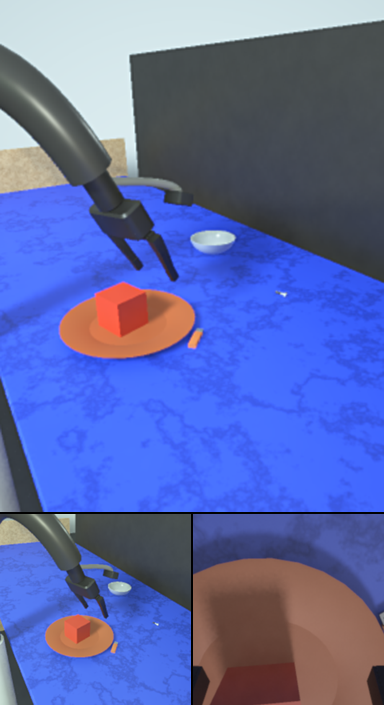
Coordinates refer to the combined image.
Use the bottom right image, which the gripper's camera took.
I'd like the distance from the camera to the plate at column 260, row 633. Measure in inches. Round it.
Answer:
8 in
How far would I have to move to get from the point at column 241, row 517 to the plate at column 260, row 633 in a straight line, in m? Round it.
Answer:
0.09 m
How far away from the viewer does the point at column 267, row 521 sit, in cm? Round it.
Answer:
19 cm
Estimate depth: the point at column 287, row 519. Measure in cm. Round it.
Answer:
19 cm
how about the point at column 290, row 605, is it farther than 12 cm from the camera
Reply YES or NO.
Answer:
YES
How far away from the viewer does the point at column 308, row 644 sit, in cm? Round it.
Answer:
21 cm
